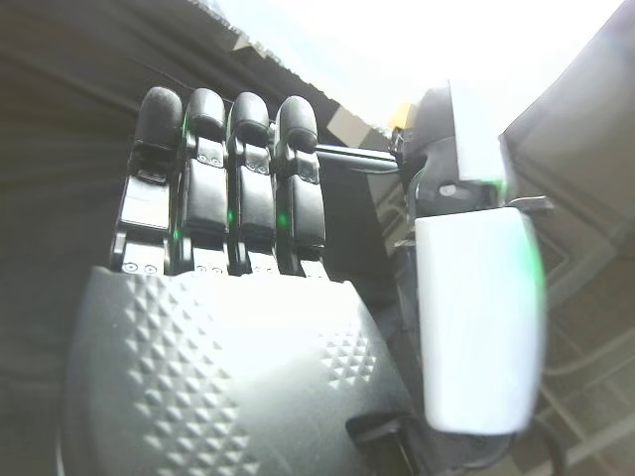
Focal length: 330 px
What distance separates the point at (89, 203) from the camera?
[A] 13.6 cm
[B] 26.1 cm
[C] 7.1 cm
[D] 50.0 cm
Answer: [D] 50.0 cm
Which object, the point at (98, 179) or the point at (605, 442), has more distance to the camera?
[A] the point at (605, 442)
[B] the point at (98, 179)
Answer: [A] the point at (605, 442)
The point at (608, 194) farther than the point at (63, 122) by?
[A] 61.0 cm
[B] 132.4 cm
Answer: [B] 132.4 cm
